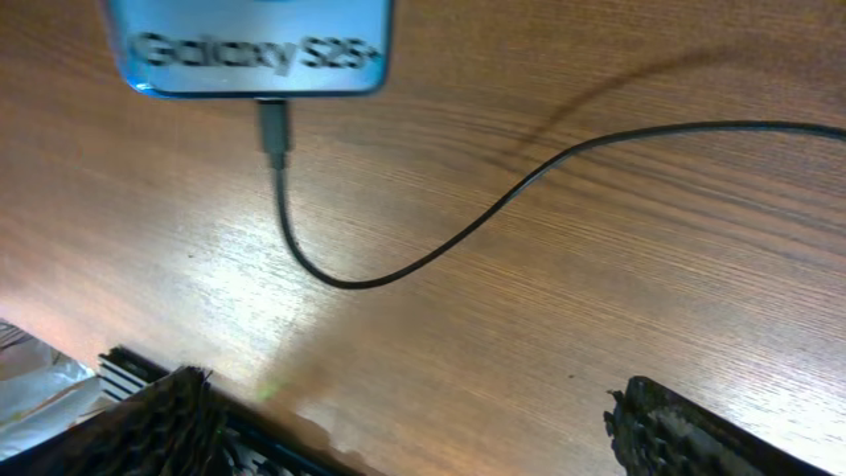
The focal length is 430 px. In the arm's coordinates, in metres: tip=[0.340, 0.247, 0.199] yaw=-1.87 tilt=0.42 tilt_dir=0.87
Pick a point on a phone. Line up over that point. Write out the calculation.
Phone: pixel (201, 48)
Going straight down, the gripper lands at: (543, 213)
Error right in the picture ≈ -0.074 m
Error up in the picture ≈ 0.078 m
Picture right, in the arm's axes = (cos(yaw), sin(yaw)) = (cos(-1.87), sin(-1.87)) = (-0.295, -0.956)
Picture up, in the arm's axes = (-sin(yaw), cos(yaw)) = (0.956, -0.295)
Move = error right × picture right + error up × picture up = -0.074 × (-0.295, -0.956) + 0.078 × (0.956, -0.295) = (0.096, 0.048) m
Goal = tip + move = (0.340, 0.247) + (0.096, 0.048) = (0.436, 0.295) m
Distance to move = √(0.096² + 0.048²) = 0.107 m
Already lined up (within 0.02 m)? 0.107 ≥ 0.02, so no
